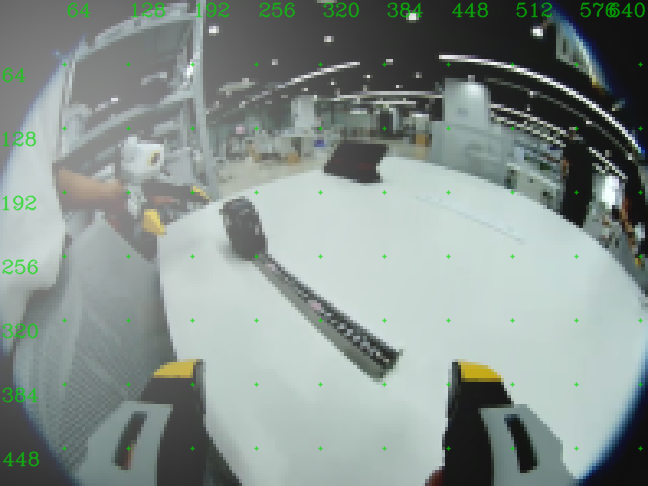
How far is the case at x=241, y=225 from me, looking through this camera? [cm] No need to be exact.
~29 cm
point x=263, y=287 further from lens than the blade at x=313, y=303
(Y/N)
Y
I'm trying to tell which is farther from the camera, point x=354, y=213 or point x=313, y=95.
Point x=313, y=95
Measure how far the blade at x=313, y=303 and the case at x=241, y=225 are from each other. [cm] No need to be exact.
~16 cm
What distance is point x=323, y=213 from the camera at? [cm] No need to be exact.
~43 cm
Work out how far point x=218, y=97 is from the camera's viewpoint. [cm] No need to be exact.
~371 cm
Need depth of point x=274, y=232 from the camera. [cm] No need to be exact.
~38 cm
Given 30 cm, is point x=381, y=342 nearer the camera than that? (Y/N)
Y
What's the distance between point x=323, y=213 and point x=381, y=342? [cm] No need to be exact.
~31 cm
